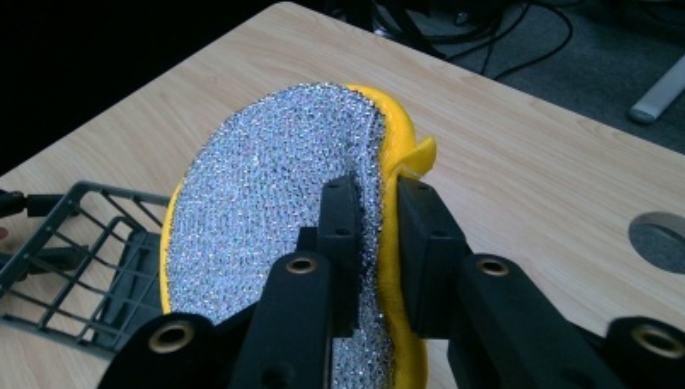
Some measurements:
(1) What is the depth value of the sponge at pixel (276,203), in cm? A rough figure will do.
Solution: 11 centimetres
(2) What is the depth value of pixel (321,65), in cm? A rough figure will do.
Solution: 45 centimetres
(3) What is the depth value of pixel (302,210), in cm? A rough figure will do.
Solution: 11 centimetres
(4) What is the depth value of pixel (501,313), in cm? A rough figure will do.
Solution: 6 centimetres
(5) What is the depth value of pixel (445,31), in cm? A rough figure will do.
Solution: 151 centimetres
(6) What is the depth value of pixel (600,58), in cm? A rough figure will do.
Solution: 130 centimetres
